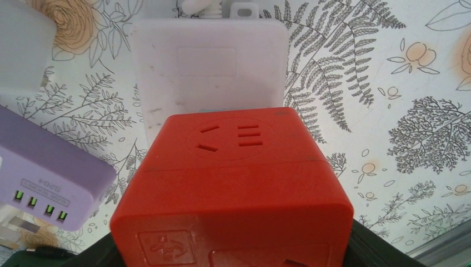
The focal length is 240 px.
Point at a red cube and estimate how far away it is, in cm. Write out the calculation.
Position in the image: (233, 183)
Edges: (128, 187), (341, 187)
Apparent size = 341 - 128 = 213 px
Real size ≈ 5.9 cm
Depth = focal length * real size / apparent size = 240 * 5.9 / 213 = 6.6 cm
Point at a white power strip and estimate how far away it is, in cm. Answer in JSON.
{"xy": [211, 72], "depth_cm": 12.0}
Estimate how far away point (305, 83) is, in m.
0.149
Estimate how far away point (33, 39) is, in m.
0.128
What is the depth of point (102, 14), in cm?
13.9
